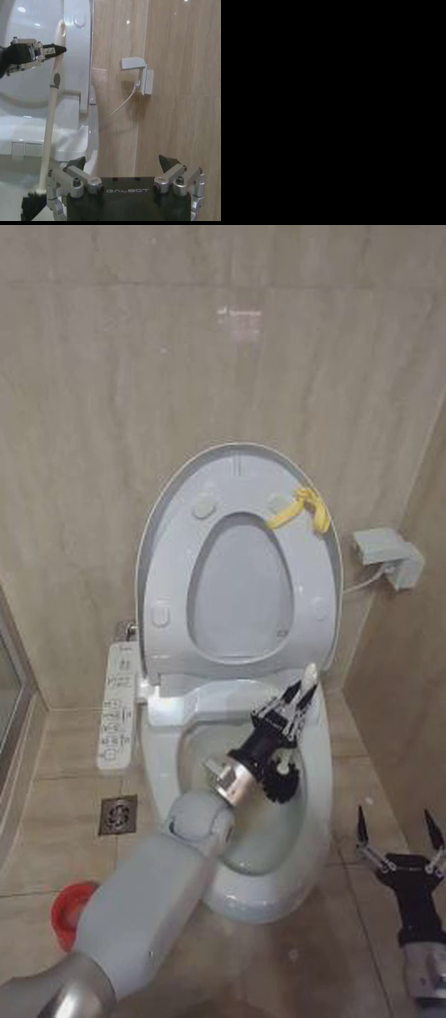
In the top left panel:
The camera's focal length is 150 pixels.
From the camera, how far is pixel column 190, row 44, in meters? Roughly 0.466 m.
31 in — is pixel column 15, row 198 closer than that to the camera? Yes.
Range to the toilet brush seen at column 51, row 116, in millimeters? Roughly 347 mm.
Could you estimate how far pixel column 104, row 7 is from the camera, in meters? Roughly 0.793 m.
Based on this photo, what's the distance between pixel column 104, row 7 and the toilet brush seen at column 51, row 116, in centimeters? Roughly 61.3 cm.
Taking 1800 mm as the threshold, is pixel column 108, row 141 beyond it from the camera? No.
